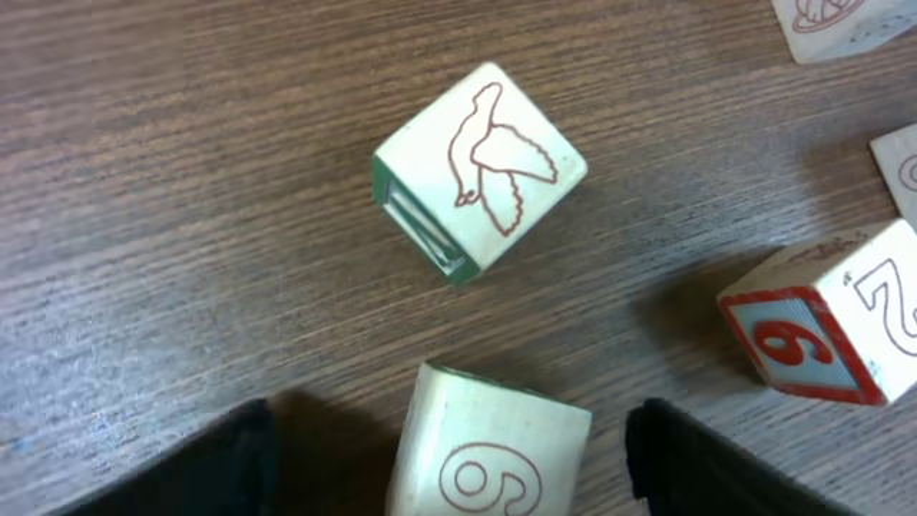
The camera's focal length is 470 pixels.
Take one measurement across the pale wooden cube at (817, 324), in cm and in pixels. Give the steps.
Actual size ~ 3.6 cm
Opposite edges: (817, 241), (817, 396)
Size in pixels = 396 - 241 = 155 px
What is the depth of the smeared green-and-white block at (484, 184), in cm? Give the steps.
Actual size ~ 2.8 cm
Opposite edges: (420, 115), (526, 229)
Size in pixels = sqrt((526 - 420)**2 + (229 - 115)**2) = 156 px
Depth = focal length * actual size / size in pixels = 470 * 2.8 / 156 = 8.4 cm
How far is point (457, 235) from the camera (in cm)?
8.3
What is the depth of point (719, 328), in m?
0.122
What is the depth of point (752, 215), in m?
0.130
